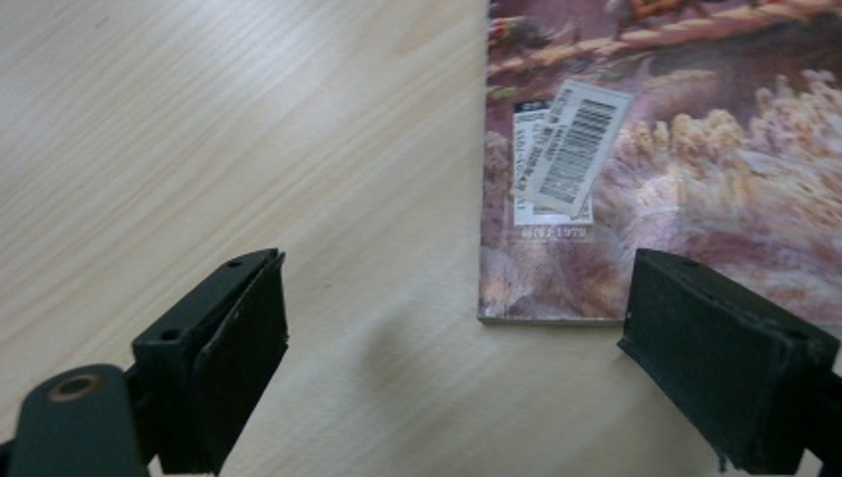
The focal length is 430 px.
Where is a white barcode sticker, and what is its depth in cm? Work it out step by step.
Position in the image: (576, 134)
Edge pixels: (539, 130), (604, 160)
Apparent span = sqrt((604 - 539)^2 + (160 - 130)^2) = 72 px
True span: about 2.1 cm
Distance from the camera = focal length * true span / apparent span = 430 * 2.1 / 72 = 12.5 cm
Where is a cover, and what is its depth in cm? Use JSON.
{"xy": [717, 187], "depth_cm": 11.1}
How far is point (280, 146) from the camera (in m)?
0.16
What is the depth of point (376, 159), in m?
0.14
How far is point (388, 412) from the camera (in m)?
0.12
